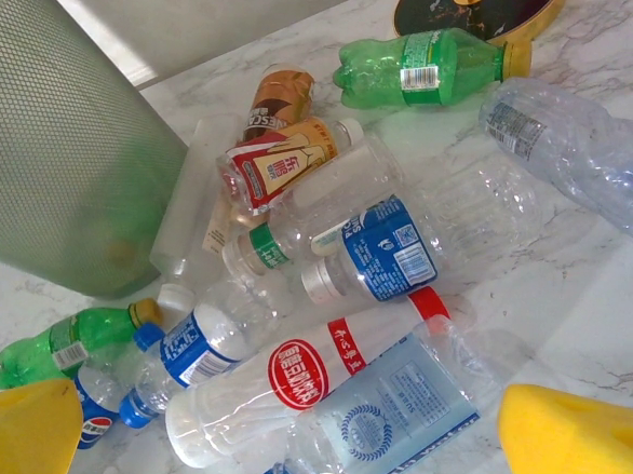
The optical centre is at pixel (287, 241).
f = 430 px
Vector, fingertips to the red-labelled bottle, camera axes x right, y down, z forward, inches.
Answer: [0.3, 2.1, 7.1]
